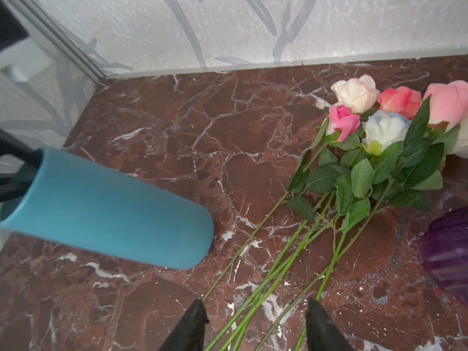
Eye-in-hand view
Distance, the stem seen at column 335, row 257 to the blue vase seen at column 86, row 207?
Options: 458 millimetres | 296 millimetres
296 millimetres

